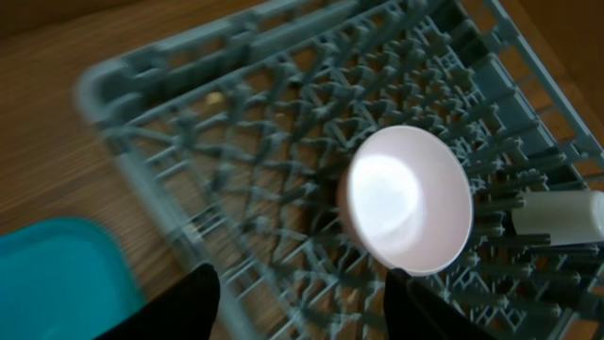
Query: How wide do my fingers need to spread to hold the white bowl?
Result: around 0.116 m
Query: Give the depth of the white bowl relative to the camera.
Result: around 0.260 m
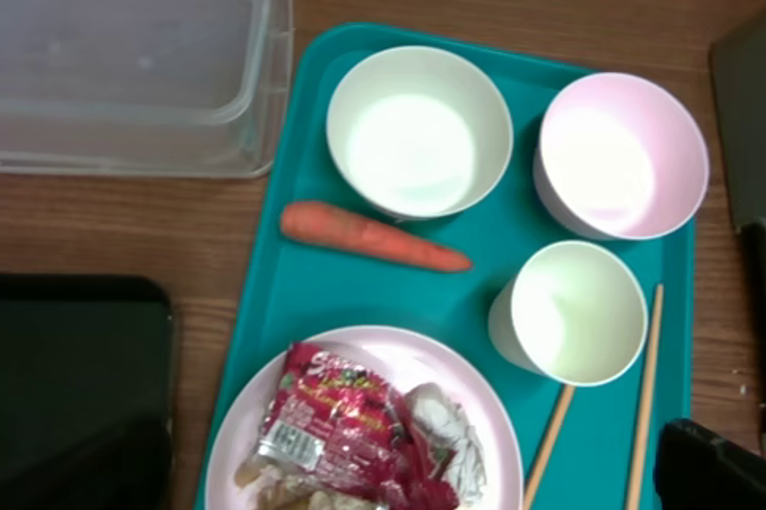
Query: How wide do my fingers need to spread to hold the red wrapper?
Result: around 0.065 m
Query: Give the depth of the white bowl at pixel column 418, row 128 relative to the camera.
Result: around 0.367 m
